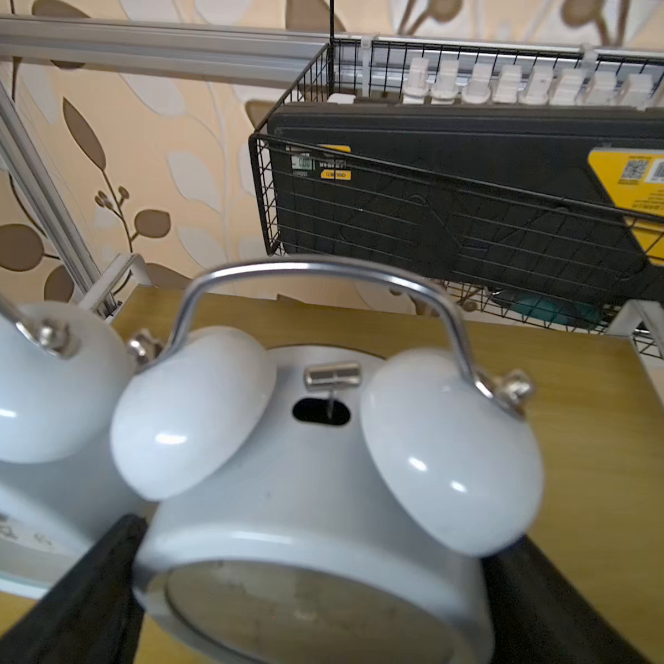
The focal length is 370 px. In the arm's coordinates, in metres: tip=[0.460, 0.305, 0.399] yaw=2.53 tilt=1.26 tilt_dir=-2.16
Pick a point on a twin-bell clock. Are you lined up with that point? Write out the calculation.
Twin-bell clock: at (309, 459)
Spot straight below the gripper: (305, 537)
Gap right in the picture ≈ 0.002 m
Gap up in the picture ≈ 0.000 m
Picture right, in the arm's axes = (cos(yaw), sin(yaw)) = (cos(2.53), sin(2.53)) = (-0.819, 0.574)
Picture up, in the arm's axes = (-sin(yaw), cos(yaw)) = (-0.574, -0.819)
Move = gap right * picture right + gap up * picture up = 0.002 * (-0.819, 0.574) + 0.000 * (-0.574, -0.819) = (-0.002, 0.001) m
Goal = tip + move = (0.460, 0.305) + (-0.002, 0.001) = (0.458, 0.306) m
Length of the move = sqrt((-0.002)^2 + 0.001^2) = 0.002 m
Lined up (within 0.02 m)? 0.002 < 0.02, so yes
